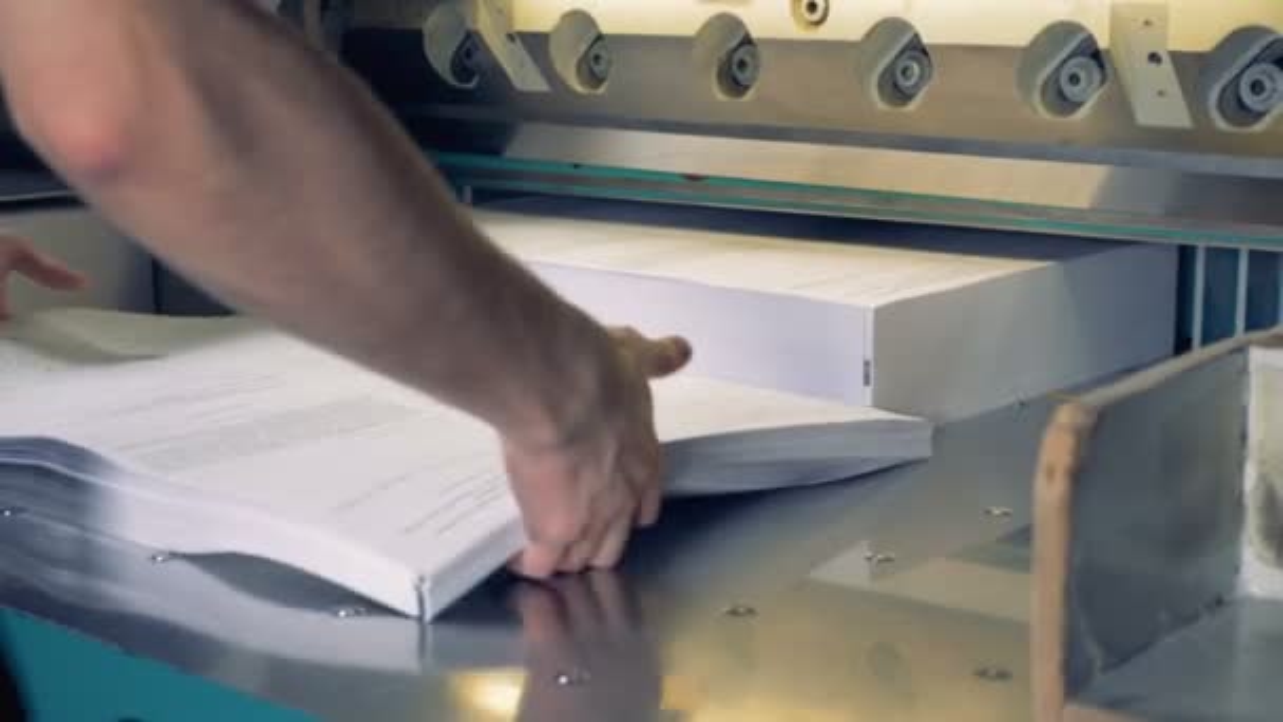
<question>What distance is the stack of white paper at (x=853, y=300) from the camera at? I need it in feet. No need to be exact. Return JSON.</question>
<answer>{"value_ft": 5}</answer>
